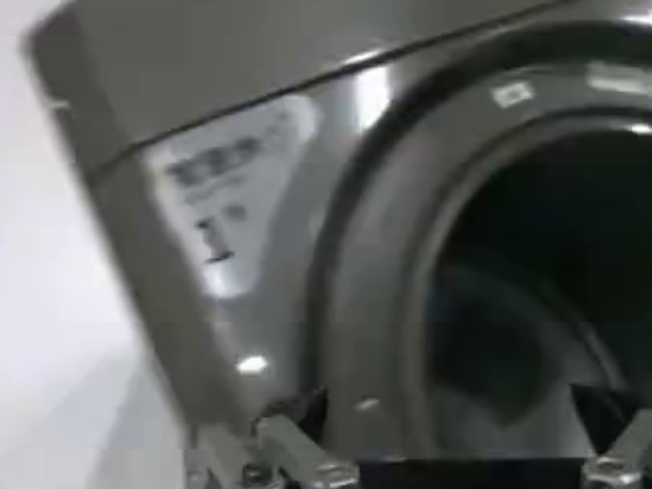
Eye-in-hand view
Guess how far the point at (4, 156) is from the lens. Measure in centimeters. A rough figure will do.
139 cm, roughly.
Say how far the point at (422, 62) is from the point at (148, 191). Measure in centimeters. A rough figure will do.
Estimated: 23 cm.
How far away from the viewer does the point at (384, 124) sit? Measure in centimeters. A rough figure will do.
I'd say 50 cm.
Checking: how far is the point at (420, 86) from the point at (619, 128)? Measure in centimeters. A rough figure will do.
It comes to 17 cm.
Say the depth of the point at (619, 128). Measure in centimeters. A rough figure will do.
53 cm.
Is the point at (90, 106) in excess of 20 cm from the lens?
Yes.
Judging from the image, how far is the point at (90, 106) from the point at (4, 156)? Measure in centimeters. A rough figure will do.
99 cm
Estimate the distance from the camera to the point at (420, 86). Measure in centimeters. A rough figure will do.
That's 52 cm.
